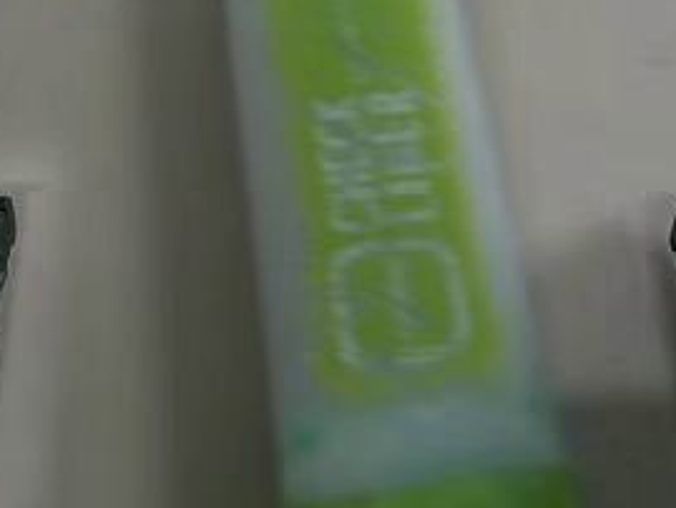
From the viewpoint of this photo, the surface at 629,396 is 105 mm away.
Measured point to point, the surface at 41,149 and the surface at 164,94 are 16 mm apart.
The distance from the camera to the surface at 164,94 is 117 mm.
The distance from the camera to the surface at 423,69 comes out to 99 mm.
